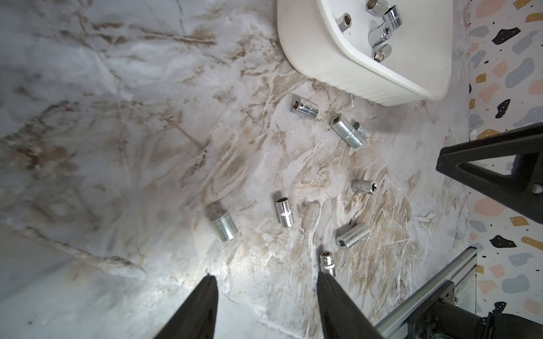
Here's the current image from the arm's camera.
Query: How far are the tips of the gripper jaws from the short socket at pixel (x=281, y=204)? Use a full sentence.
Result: The short socket at pixel (x=281, y=204) sits 9.0 cm from the gripper's fingertips.
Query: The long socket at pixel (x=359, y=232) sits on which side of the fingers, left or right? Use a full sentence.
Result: Measured against the claw, the long socket at pixel (x=359, y=232) lies right.
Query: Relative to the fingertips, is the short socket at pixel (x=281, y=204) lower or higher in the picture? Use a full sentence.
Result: The short socket at pixel (x=281, y=204) is higher in the picture.
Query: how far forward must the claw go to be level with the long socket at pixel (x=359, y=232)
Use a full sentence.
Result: Looking down the gripper's axis, the fingertips are behind the long socket at pixel (x=359, y=232) by 12.0 cm.
